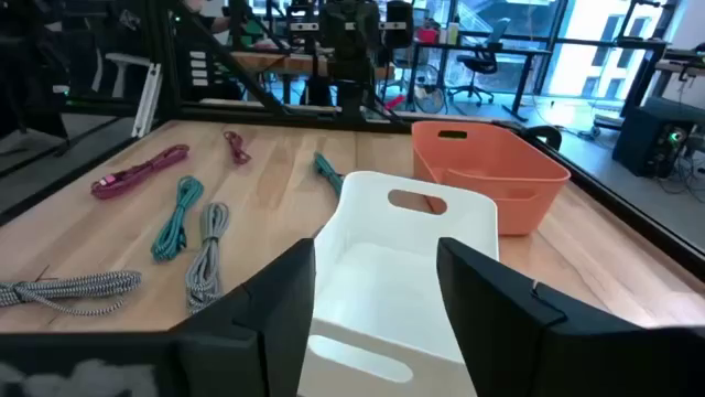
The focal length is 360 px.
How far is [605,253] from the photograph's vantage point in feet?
1.31

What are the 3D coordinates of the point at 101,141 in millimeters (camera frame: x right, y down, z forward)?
(-415, -91, 592)

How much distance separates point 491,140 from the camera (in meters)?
0.56

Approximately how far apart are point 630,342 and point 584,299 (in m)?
0.35

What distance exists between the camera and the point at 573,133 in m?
3.88

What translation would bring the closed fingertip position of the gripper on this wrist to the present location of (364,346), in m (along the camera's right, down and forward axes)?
(-0.004, 0.059, 0.078)

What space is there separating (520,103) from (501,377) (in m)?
5.24

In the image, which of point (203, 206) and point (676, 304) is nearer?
point (676, 304)

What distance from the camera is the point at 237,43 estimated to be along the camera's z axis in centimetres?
183.9

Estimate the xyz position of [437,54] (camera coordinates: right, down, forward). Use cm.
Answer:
(101.3, -167.5, 422.9)

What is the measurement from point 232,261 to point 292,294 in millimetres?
287

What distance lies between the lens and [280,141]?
64.6cm

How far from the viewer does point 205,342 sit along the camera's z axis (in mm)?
41

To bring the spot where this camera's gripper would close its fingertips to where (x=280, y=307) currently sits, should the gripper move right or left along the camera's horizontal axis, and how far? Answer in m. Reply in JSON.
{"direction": "left", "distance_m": 0.024}

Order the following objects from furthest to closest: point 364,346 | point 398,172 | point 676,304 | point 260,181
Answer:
point 398,172 → point 260,181 → point 676,304 → point 364,346

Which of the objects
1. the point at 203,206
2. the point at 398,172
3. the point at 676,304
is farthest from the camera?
the point at 398,172

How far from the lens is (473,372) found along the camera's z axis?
8.5cm

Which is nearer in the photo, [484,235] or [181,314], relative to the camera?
[181,314]

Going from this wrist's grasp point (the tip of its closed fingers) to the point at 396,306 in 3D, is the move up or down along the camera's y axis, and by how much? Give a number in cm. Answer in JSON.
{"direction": "down", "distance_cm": 7.3}

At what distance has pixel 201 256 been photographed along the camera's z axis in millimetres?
328

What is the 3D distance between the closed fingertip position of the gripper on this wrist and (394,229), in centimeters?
25.7

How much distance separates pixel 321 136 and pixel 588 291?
19.66 inches

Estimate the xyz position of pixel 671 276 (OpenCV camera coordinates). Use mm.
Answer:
(333, 83, 371)

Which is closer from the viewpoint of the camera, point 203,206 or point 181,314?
point 181,314

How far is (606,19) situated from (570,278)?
5148mm

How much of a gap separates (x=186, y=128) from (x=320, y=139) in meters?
0.25

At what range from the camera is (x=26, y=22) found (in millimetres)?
687
